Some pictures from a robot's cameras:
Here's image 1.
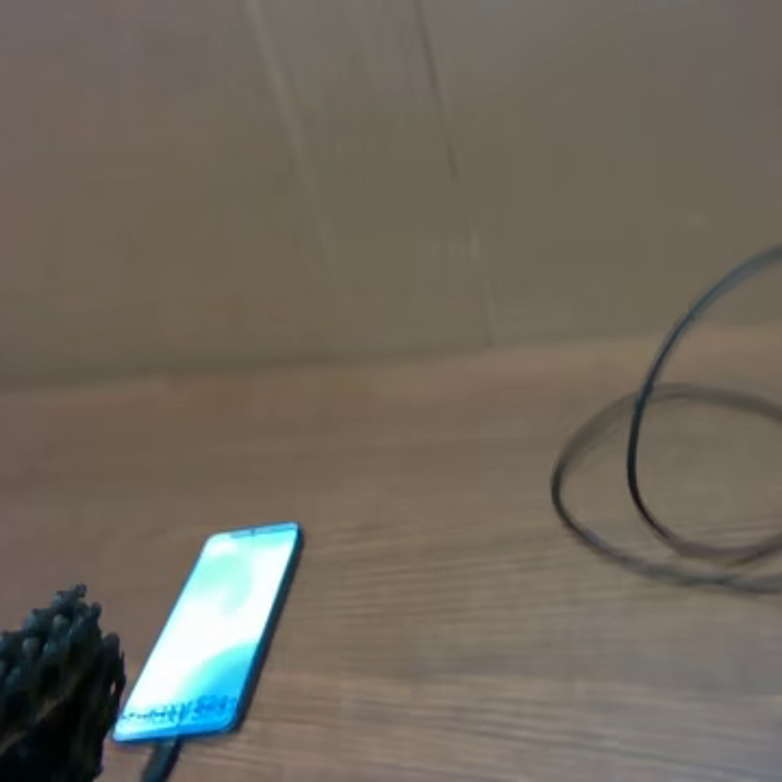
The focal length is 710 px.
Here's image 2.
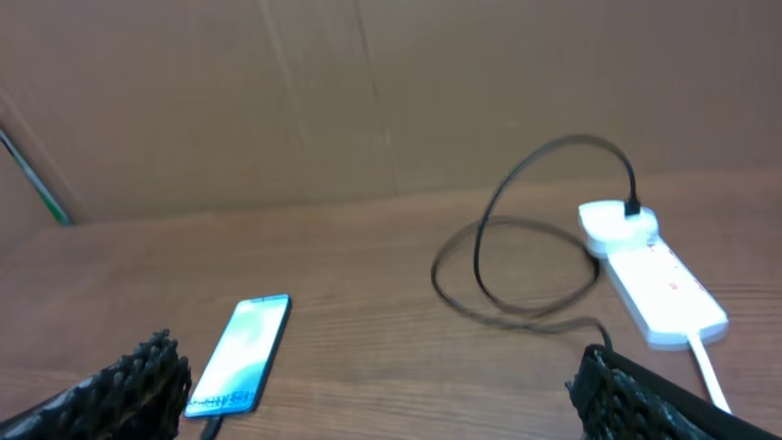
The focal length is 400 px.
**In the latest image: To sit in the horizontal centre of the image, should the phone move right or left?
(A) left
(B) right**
B

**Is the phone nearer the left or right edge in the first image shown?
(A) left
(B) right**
A

